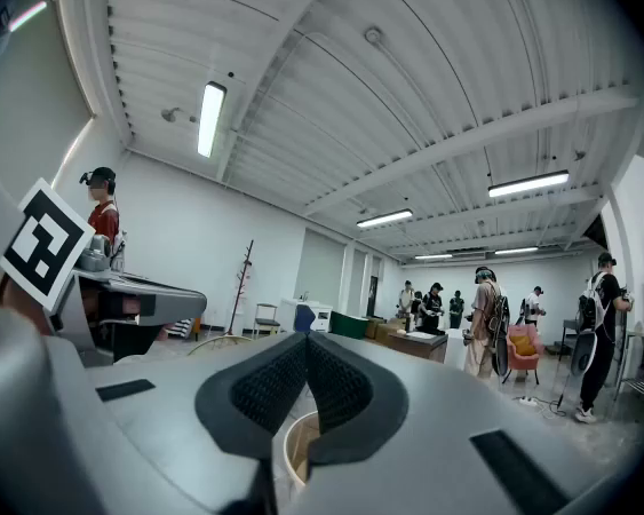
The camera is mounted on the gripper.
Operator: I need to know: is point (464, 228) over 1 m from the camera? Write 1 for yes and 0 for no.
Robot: 1
